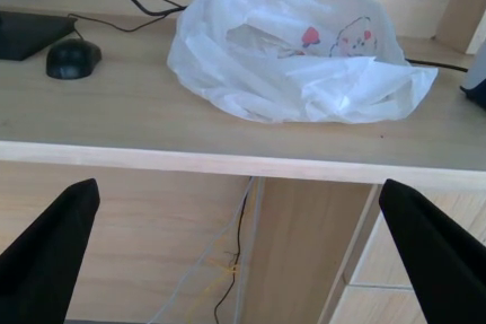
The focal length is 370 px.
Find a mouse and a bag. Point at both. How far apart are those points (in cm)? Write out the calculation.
Mouse: pixel (73, 55), depth ≈ 39.0 cm
Bag: pixel (289, 61), depth ≈ 26.9 cm
Offset across the image ≈ 21.2 cm
Depth offset = 39.0 - 26.9 = 12.1 cm
Straight-line distance = sqrt(offset across the image^2 + depth offset^2) = sqrt(21.2^2 + 12.1^2) = 24.4 cm
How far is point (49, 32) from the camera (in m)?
0.491
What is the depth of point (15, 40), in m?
0.458
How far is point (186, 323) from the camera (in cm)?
109.9
